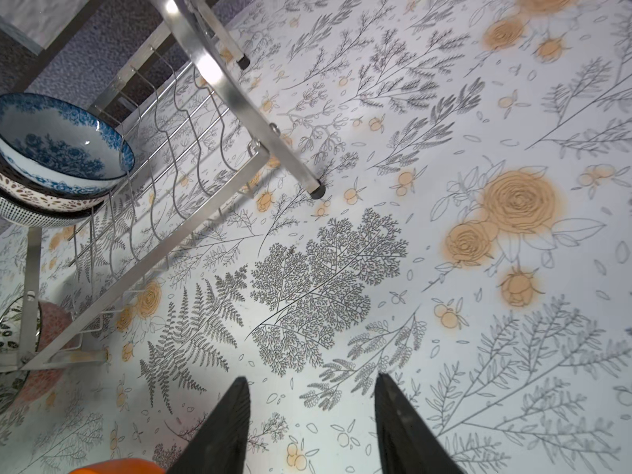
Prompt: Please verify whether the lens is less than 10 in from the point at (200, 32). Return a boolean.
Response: true

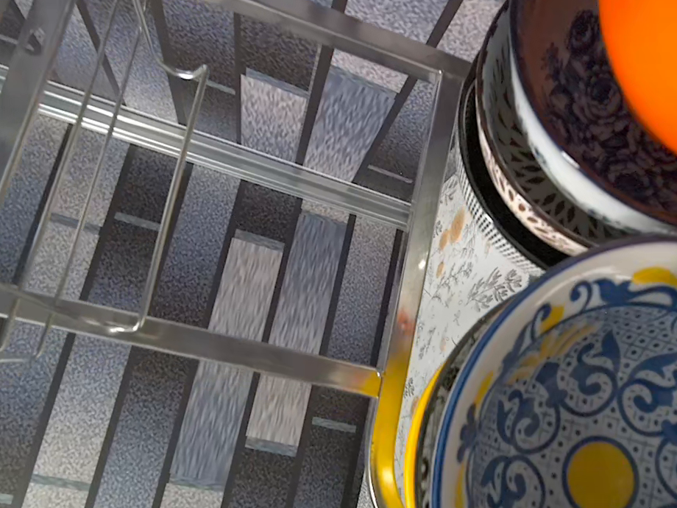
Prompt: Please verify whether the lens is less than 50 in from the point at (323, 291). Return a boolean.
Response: true

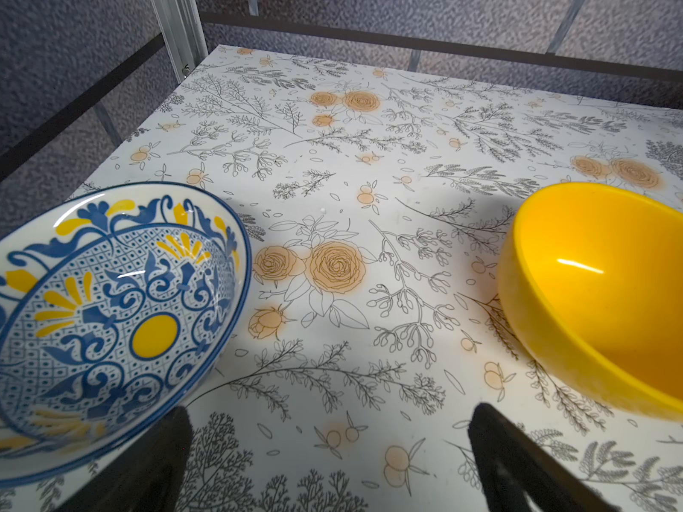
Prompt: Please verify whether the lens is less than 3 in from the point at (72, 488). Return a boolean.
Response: false

